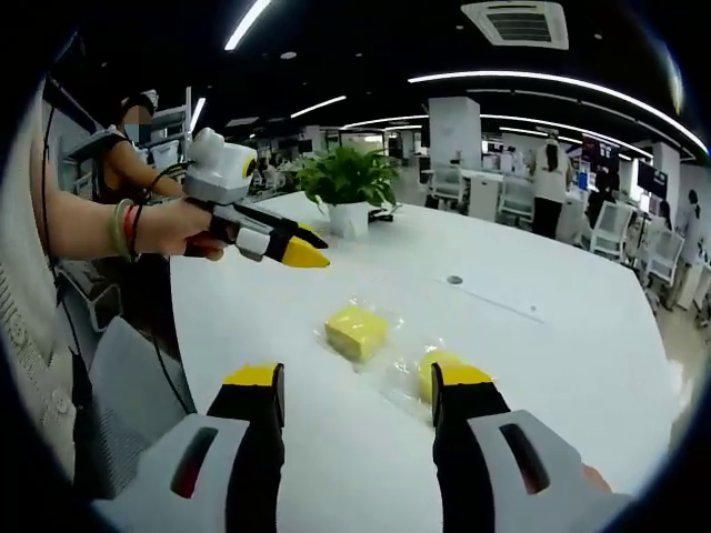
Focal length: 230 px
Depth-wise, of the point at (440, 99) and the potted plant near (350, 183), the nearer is the potted plant near (350, 183).
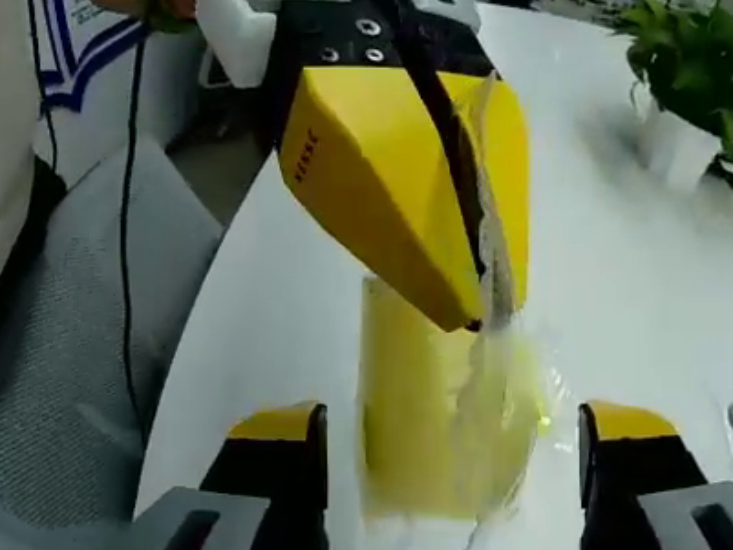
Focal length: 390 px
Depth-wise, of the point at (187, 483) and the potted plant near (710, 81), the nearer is the point at (187, 483).
